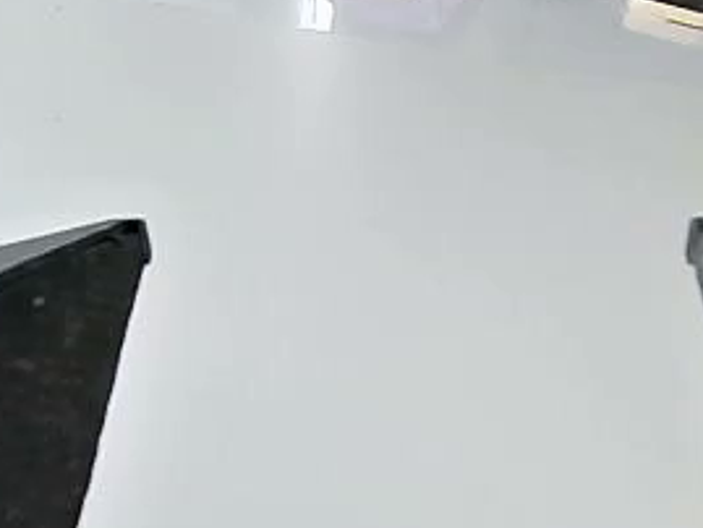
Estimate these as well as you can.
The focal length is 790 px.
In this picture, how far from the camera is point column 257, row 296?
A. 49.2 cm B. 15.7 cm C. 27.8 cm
C.
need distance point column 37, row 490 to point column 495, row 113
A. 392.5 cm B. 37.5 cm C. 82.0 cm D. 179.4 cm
B.
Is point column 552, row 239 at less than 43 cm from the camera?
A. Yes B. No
A.
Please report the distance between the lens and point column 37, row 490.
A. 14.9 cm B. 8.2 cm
B.
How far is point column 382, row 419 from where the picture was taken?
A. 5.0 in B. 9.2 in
B.
